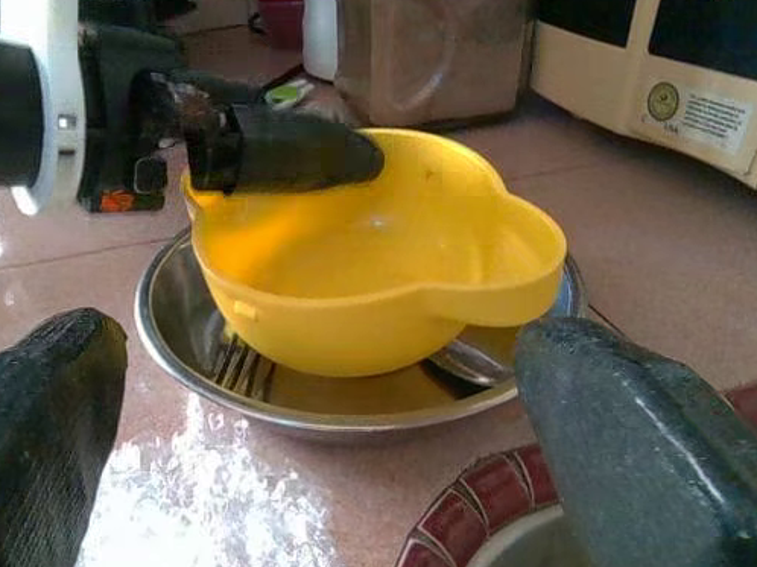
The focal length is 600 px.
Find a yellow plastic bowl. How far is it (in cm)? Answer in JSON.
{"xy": [345, 280], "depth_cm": 24.0}
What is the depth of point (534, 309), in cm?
17.8
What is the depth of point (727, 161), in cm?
28.1
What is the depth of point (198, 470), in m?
0.170
